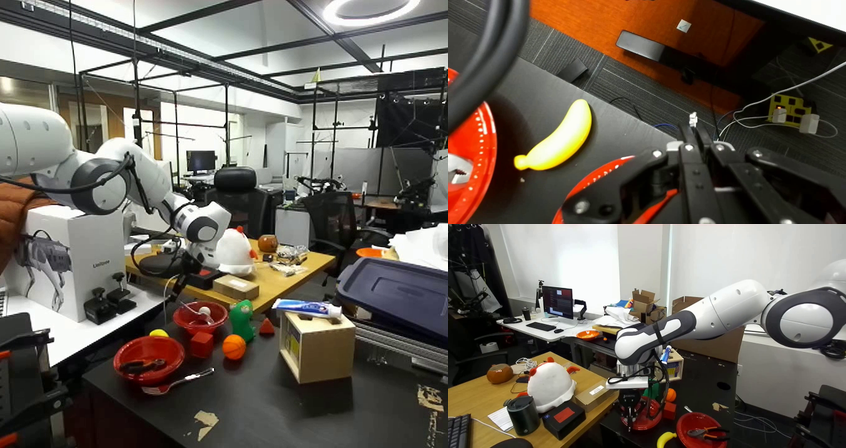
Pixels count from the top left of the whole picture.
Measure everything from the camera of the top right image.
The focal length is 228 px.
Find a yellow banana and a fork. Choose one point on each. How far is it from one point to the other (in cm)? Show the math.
Yellow banana: at (556, 141), depth ~ 23.1 cm
Fork: at (693, 120), depth ~ 16.6 cm
Offset across the image ~ 12.8 cm
Depth offset = 23.1 - 16.6 = 6.5 cm
Straight-line distance = sqrt(offset across the image**2 + depth offset**2) = sqrt(12.8**2 + 6.5**2) = 14.4 cm
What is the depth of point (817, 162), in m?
0.974
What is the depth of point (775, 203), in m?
0.077
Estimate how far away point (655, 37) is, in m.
1.110
